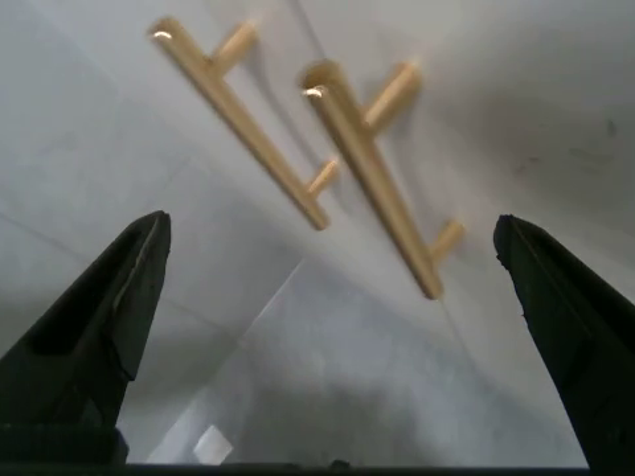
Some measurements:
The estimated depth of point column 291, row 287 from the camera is 36.3 inches.
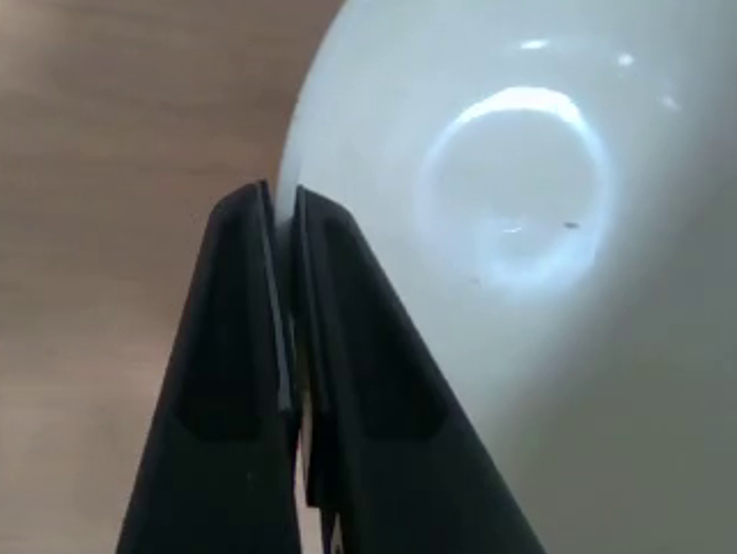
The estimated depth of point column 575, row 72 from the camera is 7.0 inches.
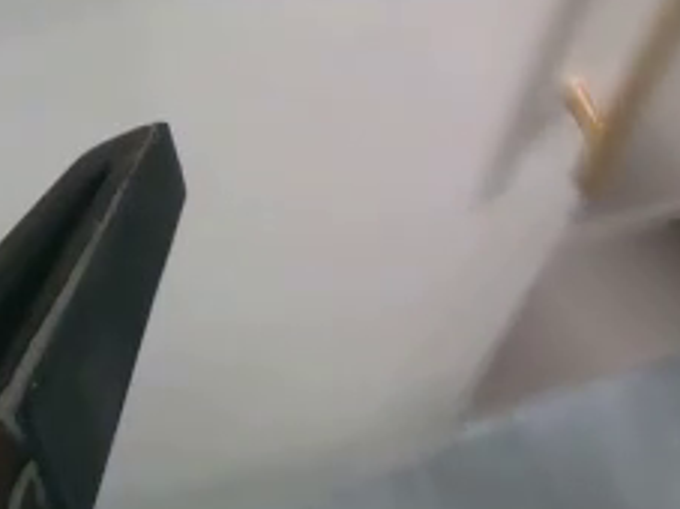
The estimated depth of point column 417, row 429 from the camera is 28.1 inches.
